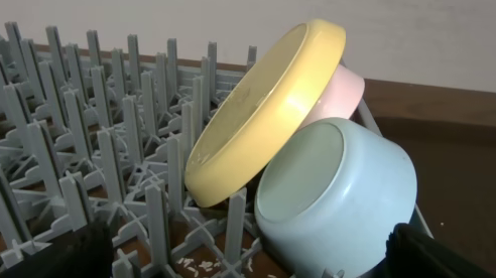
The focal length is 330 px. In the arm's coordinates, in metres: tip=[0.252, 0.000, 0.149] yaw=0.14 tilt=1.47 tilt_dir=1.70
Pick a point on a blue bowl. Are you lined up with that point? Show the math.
Blue bowl: pixel (336, 197)
Going straight down, the gripper lands: below the picture
Error right in the picture ≈ 0.056 m
Error up in the picture ≈ 0.075 m
Picture right, in the arm's axes = (cos(yaw), sin(yaw)) = (cos(0.14), sin(0.14)) = (0.990, 0.140)
Picture up, in the arm's axes = (-sin(yaw), cos(yaw)) = (-0.140, 0.990)
Move = error right * picture right + error up * picture up = 0.056 * (0.990, 0.140) + 0.075 * (-0.140, 0.990) = (0.045, 0.082) m
New position = tip + move = (0.252, 0.000) + (0.045, 0.082) = (0.297, 0.082) m
Distance to move = sqrt(0.045^2 + 0.082^2) = 0.094 m
Lined up (within 0.02 m)? 0.094 >= 0.02, so no
